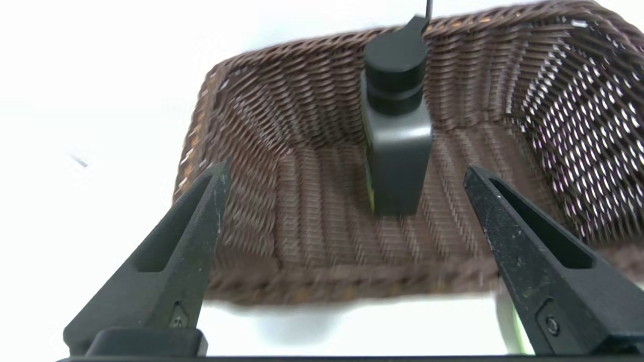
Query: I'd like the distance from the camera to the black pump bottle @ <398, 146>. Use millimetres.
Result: The black pump bottle @ <398, 146> appears at a camera distance of 186 mm.
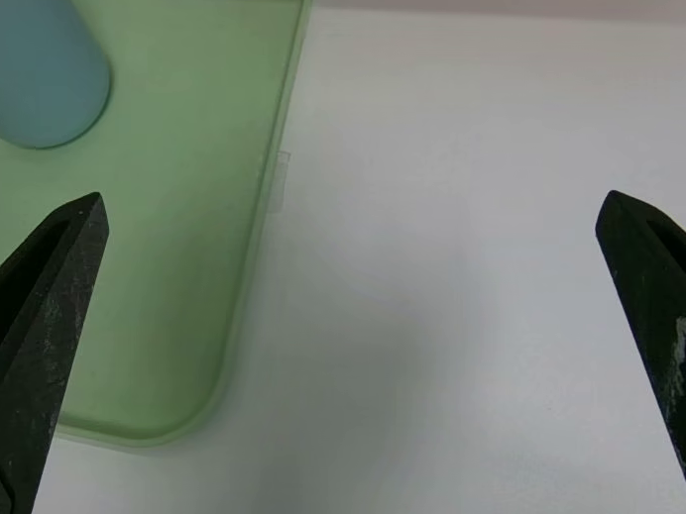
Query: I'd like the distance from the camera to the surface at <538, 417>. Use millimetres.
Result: The surface at <538, 417> appears at a camera distance of 254 mm.
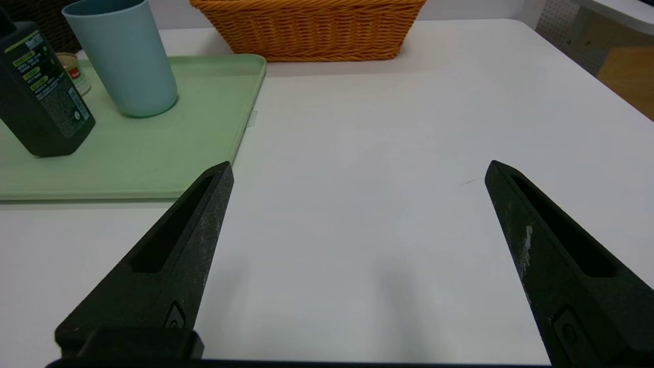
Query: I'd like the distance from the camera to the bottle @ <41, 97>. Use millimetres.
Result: The bottle @ <41, 97> appears at a camera distance of 279 mm.
